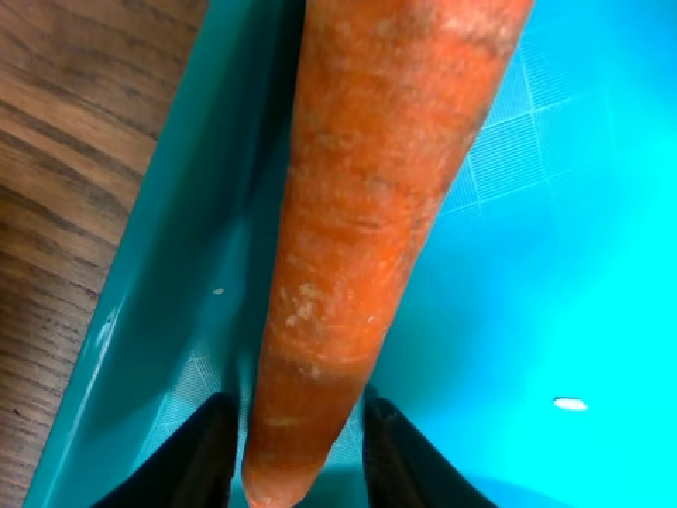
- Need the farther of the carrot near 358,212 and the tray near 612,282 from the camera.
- The tray
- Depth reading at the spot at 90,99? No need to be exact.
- 8 cm
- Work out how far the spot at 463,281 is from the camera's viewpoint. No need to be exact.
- 9 cm
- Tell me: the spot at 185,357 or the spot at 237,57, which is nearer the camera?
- The spot at 237,57
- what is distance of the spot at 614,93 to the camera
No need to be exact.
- 8 cm
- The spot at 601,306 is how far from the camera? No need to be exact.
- 9 cm
